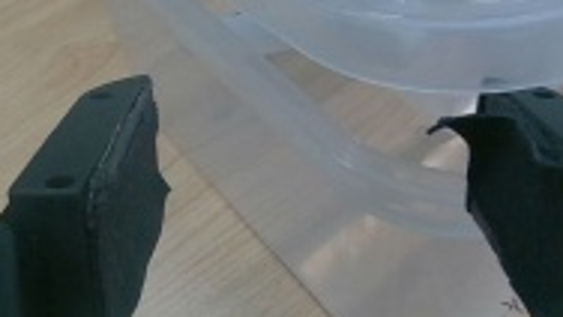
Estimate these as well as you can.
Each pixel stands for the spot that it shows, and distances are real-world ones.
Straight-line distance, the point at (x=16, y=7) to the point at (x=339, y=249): 22.8 centimeters.
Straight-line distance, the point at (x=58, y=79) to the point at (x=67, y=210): 22.7 centimeters.
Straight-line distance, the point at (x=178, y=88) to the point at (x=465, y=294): 12.0 centimeters.
